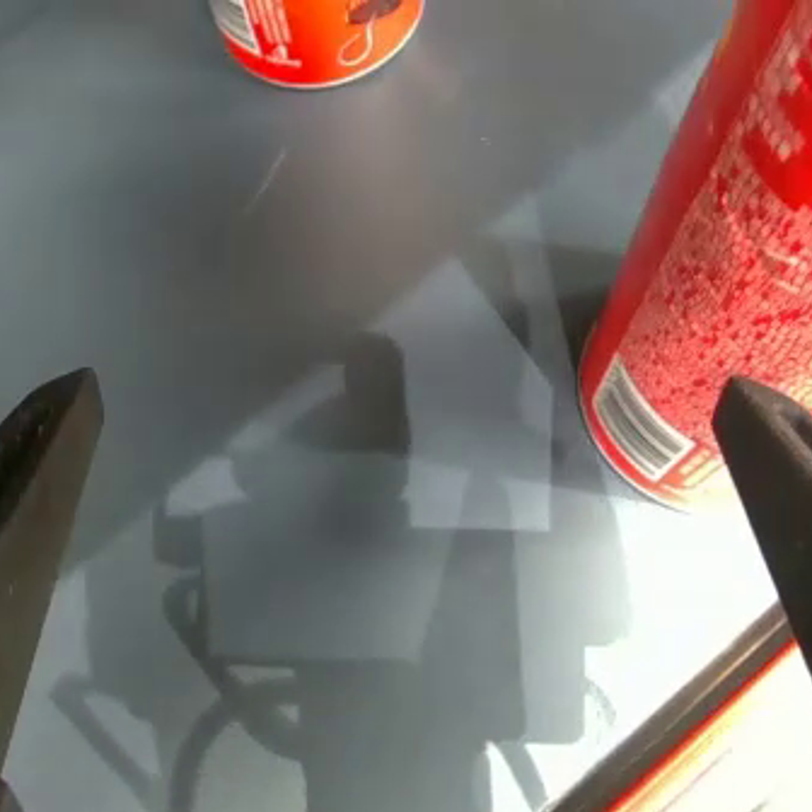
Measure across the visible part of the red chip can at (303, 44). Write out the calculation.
Physical size ≈ 5.3 cm
Opposite edges: (228, 44), (402, 44)
Size in pixels = 402 − 228 = 174 px
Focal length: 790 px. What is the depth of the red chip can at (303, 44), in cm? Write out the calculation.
Depth = focal length × physical size / size in pixels = 790 × 5.3 / 174 = 24.1 cm
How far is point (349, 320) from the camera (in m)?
0.228
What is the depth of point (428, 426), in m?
0.217
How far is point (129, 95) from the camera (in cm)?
25.9
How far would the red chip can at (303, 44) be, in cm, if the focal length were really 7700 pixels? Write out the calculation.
Depth = focal length × physical size / size in pixels = 7700 × 5.3 / 174 = 234.5 cm
